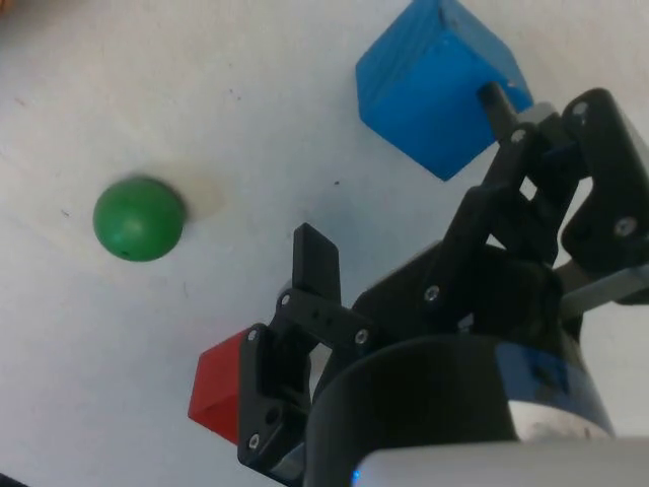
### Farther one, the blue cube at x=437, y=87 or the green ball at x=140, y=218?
green ball

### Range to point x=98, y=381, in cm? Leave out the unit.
46.2

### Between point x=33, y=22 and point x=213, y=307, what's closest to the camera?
point x=33, y=22

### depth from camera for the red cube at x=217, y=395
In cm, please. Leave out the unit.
39.4

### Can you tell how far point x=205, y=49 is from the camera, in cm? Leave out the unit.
28.0

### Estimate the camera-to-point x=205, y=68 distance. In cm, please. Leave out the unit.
28.6

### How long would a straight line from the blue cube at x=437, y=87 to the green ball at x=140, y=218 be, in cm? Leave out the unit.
15.6

